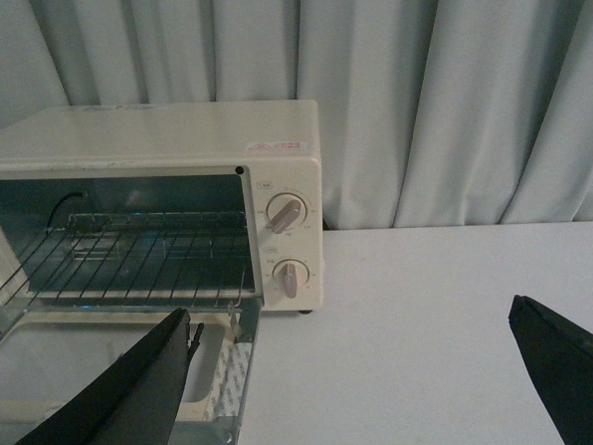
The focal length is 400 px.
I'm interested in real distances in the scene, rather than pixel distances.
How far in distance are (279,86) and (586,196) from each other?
0.49 metres

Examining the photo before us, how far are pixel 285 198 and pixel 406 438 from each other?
232 millimetres

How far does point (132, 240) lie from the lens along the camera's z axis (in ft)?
1.71

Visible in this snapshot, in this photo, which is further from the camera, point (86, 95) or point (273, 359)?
point (86, 95)

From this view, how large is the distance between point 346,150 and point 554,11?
287mm

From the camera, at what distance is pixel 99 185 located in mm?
520

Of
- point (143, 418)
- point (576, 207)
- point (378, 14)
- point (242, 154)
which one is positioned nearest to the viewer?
point (143, 418)

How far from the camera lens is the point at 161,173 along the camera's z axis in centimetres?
35.5

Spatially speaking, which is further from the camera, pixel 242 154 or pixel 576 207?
pixel 576 207

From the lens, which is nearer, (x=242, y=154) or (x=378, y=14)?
(x=242, y=154)

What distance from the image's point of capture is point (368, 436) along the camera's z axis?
13.16 inches

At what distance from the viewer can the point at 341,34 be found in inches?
18.10

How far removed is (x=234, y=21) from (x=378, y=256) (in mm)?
348

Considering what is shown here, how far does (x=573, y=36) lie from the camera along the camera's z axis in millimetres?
455

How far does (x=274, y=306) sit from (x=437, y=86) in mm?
324

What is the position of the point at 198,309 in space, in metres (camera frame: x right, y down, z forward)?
(-0.099, 0.087, 0.399)

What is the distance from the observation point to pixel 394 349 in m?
0.41

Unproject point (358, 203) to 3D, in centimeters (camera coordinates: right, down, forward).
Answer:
(9.2, -2.8, 58.8)

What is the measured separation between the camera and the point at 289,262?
0.40 meters

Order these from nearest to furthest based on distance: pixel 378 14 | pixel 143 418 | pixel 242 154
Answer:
pixel 143 418, pixel 242 154, pixel 378 14

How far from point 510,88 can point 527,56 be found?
3.9cm

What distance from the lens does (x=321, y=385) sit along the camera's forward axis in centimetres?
37.7

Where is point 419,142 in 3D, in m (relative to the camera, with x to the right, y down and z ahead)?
(0.163, -0.105, 0.521)
